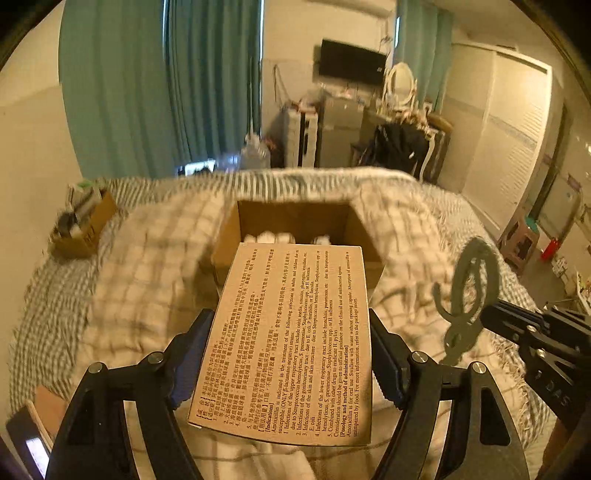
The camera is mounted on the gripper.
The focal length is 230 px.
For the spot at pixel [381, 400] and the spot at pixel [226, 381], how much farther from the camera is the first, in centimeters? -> 12.3 centimetres
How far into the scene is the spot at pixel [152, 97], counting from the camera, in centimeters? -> 130.4 centimetres
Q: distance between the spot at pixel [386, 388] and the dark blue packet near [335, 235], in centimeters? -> no dark blue packet visible
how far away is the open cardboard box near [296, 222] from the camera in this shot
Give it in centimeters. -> 43.2 centimetres
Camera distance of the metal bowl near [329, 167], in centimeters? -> no metal bowl in view
